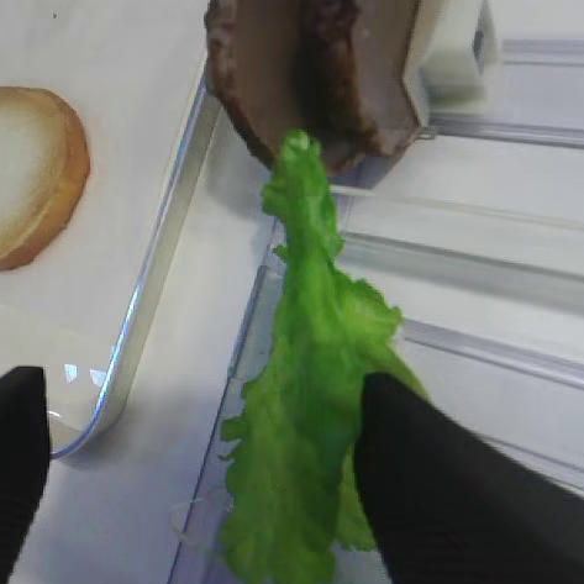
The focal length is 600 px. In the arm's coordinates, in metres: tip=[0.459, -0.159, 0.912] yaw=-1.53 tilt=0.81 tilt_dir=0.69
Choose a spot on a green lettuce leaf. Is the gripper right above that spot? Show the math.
Green lettuce leaf: at (290, 483)
Spot straight below the gripper: (367, 410)
Offset right in the image: about 0.007 m (as if seen from straight overhead; perspective puts the point's pixel left of the landing spot)
Offset up in the image: about -0.017 m
Image right, in the arm's axes = (cos(yaw), sin(yaw)) = (cos(-1.53), sin(-1.53)) = (0.041, -0.999)
Image up, in the arm's axes = (-sin(yaw), cos(yaw)) = (0.999, 0.041)
Move = offset right * image right + offset up * image up = 0.007 * (0.041, -0.999) + (-0.017) * (0.999, 0.041) = (-0.017, -0.008) m
New position = tip + move = (0.459, -0.159) + (-0.017, -0.008) = (0.442, -0.167) m
Distance to move = sqrt((-0.017)^2 + (-0.008)^2) = 0.019 m
Lined up (within 0.02 m)? 0.019 < 0.02, so yes
